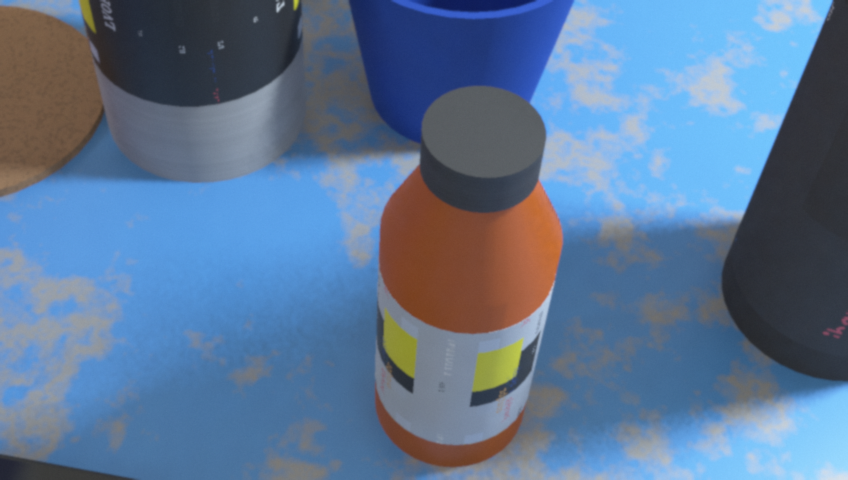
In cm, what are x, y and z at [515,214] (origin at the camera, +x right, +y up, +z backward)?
(2.2, 0.6, -28.9)

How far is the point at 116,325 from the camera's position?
0.39 metres

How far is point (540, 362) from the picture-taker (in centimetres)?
39.3

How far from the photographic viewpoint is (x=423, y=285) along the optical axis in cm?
29.9

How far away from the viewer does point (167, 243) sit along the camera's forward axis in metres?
0.42

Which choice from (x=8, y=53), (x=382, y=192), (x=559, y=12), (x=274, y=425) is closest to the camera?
(x=274, y=425)

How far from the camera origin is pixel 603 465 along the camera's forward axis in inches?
14.59

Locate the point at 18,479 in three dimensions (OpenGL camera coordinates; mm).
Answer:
(-120, -71, -350)

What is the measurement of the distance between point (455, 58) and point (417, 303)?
123 millimetres

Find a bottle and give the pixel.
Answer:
(465, 280)

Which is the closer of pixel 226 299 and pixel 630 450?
pixel 630 450

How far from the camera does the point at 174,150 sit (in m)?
0.42

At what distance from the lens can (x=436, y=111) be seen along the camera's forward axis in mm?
285

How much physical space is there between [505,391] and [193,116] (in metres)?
0.15

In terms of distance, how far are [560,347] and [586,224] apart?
0.06 metres

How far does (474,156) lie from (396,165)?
0.553ft

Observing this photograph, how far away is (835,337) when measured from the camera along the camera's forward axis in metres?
0.38

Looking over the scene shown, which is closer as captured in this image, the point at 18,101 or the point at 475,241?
the point at 475,241
